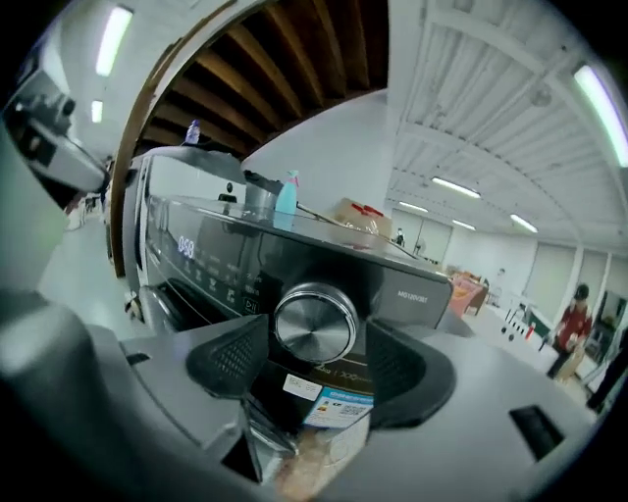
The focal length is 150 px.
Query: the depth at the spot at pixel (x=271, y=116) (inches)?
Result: It's about 48.9 inches away.
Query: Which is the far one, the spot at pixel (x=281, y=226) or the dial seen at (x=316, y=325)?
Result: The spot at pixel (x=281, y=226), it's more distant.
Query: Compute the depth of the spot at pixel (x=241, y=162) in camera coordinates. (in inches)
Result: About 66.4 inches from the camera.
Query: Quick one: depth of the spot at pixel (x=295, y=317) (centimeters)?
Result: Maybe 10.1 centimeters.
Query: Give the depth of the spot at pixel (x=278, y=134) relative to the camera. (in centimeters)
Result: It's 148.7 centimeters away.
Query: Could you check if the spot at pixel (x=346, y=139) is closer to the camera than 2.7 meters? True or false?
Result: True.
